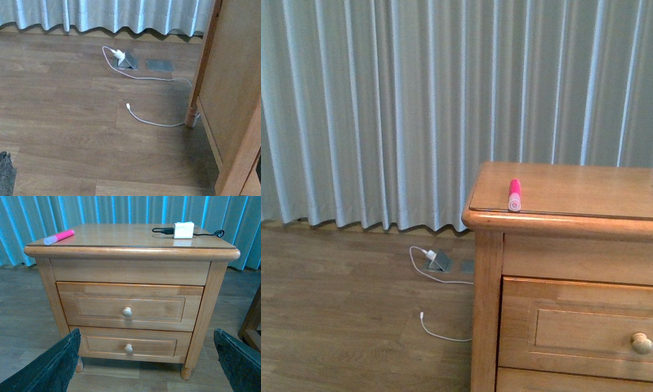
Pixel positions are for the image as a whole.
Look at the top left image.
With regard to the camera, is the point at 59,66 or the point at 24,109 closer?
the point at 24,109

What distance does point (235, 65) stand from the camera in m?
0.631

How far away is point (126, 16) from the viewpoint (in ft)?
5.536

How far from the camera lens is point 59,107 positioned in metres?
1.061

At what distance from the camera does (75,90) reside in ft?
3.834

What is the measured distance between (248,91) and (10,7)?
145.2 centimetres

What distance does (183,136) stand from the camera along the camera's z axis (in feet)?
3.250

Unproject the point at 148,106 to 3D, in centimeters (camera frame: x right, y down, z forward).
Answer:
(6.5, 3.1, 112.5)

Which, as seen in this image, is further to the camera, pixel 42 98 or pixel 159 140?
pixel 42 98

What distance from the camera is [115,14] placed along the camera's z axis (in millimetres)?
1638

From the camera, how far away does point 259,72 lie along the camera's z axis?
51.3 cm

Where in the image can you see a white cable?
(148, 121)

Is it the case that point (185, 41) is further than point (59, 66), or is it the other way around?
point (185, 41)

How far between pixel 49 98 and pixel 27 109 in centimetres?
10.5

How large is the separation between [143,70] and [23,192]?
2.651 ft

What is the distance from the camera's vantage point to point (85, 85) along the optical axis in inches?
47.64

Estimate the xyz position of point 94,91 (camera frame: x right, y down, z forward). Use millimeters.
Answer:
(-146, -26, 1177)

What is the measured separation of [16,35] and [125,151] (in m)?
1.059
